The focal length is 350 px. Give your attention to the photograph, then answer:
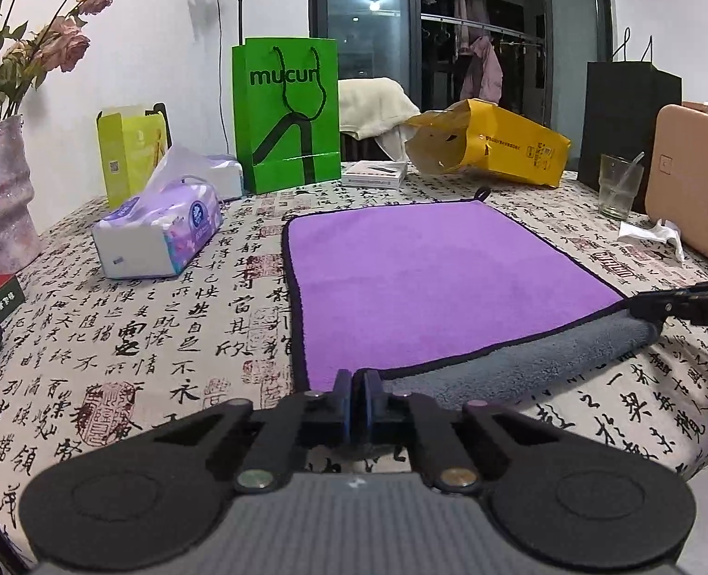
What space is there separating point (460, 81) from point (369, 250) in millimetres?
3370

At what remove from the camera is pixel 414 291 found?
0.270 metres

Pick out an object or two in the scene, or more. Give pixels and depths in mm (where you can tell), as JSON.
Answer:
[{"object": "yellow bag", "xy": [494, 140], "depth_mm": 491}, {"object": "pink vase", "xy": [7, 192]}, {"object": "yellow-green box", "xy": [127, 150], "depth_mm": 427}, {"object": "tissue pack", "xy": [160, 236], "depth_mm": 279}, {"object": "glass", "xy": [620, 187]}, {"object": "flat white box", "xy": [375, 175], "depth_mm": 555}]

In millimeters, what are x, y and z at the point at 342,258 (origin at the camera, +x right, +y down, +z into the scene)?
(-10, -27, 319)

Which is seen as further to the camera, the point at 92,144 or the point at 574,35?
the point at 574,35

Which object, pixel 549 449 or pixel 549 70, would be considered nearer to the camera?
pixel 549 449

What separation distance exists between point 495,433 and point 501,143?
1.821ft

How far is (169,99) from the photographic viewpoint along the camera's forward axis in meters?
1.126

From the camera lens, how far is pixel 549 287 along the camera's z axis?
271mm

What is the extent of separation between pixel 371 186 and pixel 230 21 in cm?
157.3

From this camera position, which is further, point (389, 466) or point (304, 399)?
point (389, 466)

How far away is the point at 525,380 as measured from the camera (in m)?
0.166

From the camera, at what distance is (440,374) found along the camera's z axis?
0.162m

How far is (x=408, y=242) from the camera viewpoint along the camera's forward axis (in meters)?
0.348

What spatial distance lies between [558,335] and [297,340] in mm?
168

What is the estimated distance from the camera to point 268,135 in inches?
20.39

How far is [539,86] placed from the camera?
286.9cm

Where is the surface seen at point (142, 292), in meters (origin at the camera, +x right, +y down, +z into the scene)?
(-0.197, 0.004, 0.281)
